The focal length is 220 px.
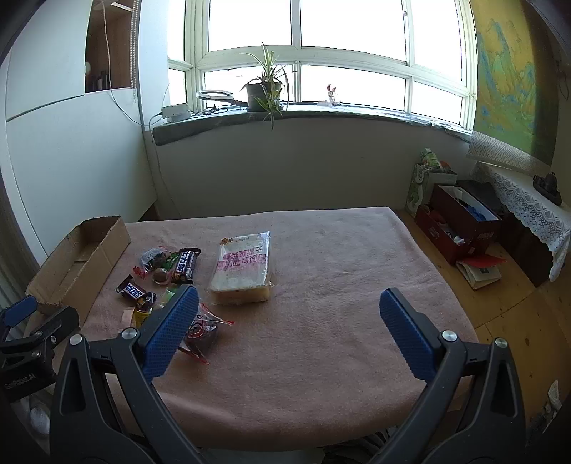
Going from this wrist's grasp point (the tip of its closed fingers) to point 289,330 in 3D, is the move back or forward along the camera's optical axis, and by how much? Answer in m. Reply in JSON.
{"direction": "forward", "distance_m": 0.110}

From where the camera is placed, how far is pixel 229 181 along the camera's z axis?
2.733 feet

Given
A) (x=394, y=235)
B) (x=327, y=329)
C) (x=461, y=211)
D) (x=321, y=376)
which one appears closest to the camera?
(x=321, y=376)

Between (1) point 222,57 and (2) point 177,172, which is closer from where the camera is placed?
(2) point 177,172

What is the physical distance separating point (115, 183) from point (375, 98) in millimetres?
1692

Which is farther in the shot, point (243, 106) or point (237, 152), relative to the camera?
point (243, 106)

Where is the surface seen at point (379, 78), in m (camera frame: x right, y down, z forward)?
(0.694, -1.100, 1.274)

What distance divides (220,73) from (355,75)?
0.960 meters

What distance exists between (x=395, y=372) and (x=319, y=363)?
88 mm

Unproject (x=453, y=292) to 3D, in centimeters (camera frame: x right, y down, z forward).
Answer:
(24.3, 9.9, 24.3)

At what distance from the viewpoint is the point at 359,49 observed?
1159mm

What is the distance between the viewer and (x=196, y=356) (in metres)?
0.193

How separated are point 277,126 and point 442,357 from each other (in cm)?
80.2

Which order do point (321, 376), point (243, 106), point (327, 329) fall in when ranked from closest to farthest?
point (321, 376) → point (327, 329) → point (243, 106)

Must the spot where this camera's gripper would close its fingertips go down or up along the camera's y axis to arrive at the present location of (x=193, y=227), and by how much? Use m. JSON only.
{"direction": "up", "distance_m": 0.030}

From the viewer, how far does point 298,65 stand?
1.204 meters

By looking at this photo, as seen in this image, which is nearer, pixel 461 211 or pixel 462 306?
pixel 462 306

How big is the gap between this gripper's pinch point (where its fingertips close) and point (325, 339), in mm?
143

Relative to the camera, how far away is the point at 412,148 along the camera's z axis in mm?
803

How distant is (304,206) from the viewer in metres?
0.917

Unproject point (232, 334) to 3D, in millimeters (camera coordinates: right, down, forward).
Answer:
(-66, 131, 235)

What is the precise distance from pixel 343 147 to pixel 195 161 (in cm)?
58.0

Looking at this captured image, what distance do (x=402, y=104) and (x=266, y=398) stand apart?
1907mm

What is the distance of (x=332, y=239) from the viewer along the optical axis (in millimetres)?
389

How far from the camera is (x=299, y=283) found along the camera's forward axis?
0.305 m

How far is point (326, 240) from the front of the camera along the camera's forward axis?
388mm

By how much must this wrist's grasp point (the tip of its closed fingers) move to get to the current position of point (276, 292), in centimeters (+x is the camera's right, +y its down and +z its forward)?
(-1.7, 5.6, 16.3)
